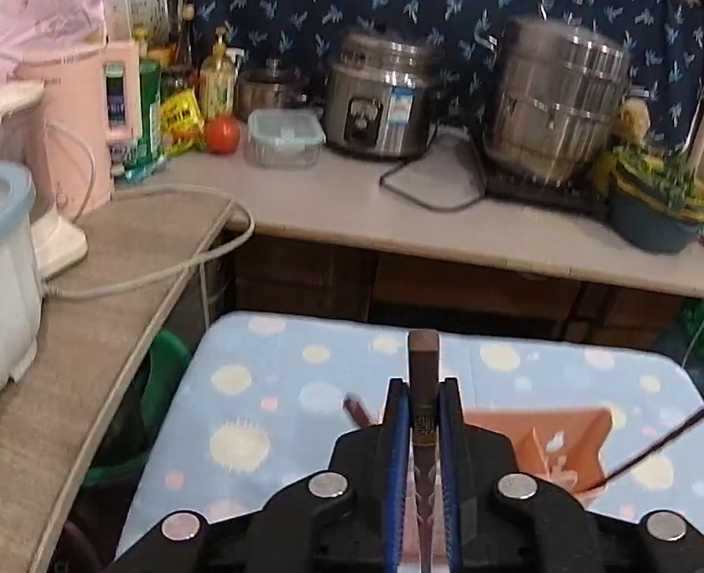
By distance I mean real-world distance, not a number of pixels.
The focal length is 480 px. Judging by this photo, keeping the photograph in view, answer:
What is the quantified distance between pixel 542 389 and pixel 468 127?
902 millimetres

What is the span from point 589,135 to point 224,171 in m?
0.724

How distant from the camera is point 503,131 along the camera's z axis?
35.51 inches

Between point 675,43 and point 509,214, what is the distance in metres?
0.725

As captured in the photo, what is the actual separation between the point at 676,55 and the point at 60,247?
139.0cm

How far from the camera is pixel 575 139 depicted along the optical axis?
84.1 centimetres

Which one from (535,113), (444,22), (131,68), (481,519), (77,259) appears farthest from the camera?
(444,22)

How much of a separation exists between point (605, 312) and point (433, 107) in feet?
1.937

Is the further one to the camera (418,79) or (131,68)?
(418,79)

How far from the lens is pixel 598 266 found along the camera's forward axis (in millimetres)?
767

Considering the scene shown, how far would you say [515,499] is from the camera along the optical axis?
0.072 m

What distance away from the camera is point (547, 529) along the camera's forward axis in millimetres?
63

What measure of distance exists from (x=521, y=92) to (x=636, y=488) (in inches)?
28.55

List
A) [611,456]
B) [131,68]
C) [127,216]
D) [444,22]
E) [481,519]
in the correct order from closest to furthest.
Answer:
[481,519], [611,456], [131,68], [127,216], [444,22]

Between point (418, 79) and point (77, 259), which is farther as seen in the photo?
point (418, 79)

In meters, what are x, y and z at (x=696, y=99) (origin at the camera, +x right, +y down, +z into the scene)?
(0.904, -0.500, 0.969)

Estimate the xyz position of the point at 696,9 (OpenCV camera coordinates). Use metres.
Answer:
(0.903, -0.756, 0.887)

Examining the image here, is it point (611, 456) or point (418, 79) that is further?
point (418, 79)

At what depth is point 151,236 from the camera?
0.636 metres

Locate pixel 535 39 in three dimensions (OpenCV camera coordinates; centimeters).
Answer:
(33.4, -46.8, 77.5)

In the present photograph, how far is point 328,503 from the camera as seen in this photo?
0.075 m

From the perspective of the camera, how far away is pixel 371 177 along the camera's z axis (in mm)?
938

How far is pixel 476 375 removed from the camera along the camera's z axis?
572 mm
